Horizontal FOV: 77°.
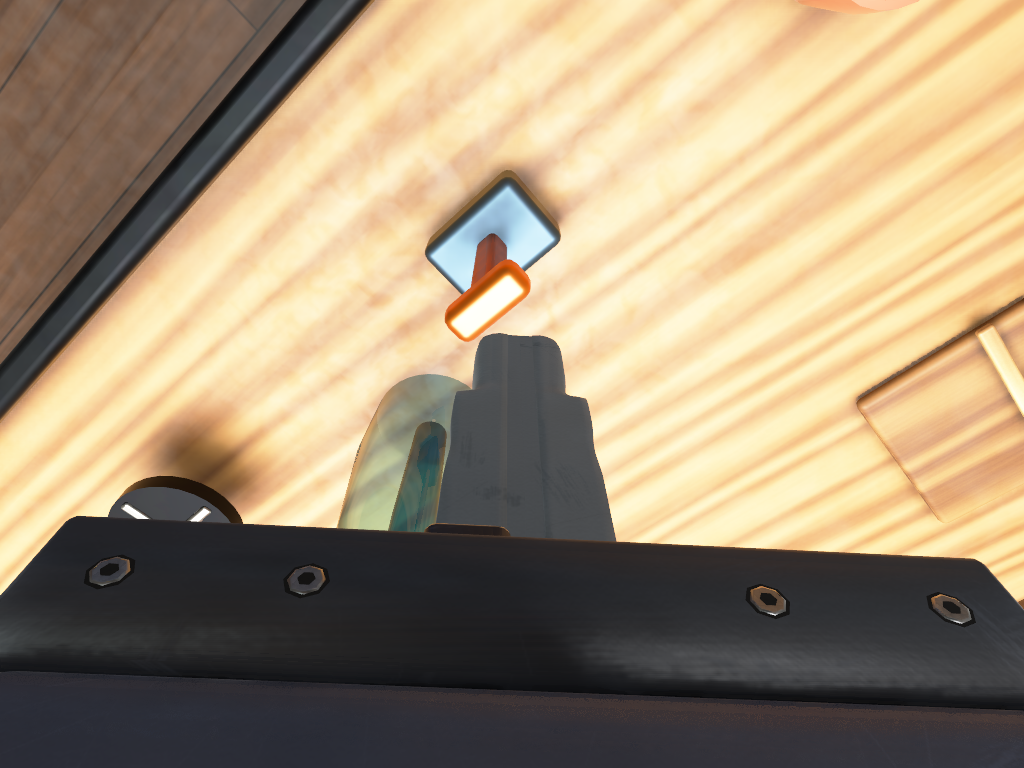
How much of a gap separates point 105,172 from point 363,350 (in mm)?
1155

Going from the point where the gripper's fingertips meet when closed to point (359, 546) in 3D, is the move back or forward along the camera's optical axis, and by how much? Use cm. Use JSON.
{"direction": "back", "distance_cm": 9.0}

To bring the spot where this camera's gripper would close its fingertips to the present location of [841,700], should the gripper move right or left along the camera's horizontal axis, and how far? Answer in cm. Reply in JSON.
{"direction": "right", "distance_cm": 3.1}

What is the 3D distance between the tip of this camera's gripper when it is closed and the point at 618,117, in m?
0.400

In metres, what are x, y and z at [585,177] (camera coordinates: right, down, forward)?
(0.059, -0.167, 0.521)

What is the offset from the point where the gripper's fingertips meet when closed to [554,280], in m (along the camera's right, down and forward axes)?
(0.036, -0.087, 0.400)

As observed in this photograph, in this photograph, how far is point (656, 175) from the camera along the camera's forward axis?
1.706 ft

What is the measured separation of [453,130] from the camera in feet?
1.652

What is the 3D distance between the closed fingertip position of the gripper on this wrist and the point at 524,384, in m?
0.027

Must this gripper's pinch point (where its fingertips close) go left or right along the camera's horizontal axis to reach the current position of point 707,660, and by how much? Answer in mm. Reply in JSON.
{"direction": "right", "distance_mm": 18}

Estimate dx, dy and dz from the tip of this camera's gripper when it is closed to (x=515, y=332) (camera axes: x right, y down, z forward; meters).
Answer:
(0.002, -0.043, 0.425)

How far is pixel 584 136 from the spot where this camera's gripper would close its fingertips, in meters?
0.395

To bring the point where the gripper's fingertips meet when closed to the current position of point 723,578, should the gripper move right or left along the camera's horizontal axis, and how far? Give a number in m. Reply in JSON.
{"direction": "right", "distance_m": 0.023}

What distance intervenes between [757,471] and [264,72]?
0.571m

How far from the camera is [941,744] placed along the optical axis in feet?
0.186

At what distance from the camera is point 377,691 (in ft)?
0.193

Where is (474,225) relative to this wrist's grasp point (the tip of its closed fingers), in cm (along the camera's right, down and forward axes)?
(-3.0, -11.9, 33.6)

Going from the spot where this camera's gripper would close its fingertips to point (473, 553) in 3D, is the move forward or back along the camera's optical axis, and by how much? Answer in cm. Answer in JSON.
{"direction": "back", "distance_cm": 8.9}

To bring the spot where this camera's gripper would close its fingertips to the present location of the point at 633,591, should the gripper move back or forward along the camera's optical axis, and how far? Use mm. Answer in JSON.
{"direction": "back", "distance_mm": 93}
